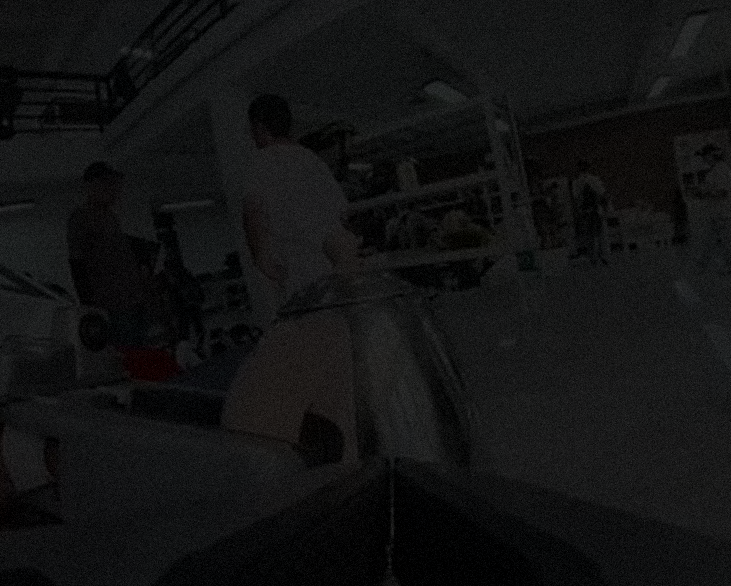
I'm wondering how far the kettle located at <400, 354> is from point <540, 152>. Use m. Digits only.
5.45

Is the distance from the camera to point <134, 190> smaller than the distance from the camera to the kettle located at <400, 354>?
no

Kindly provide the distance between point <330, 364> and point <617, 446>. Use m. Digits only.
0.33

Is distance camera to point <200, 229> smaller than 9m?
yes

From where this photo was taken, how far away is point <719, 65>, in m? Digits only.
3.49

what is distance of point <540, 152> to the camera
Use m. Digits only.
4.74

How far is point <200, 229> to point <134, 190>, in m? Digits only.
1.08

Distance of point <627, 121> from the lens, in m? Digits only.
4.24

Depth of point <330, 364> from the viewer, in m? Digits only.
0.18

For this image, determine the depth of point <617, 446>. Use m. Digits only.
0.33

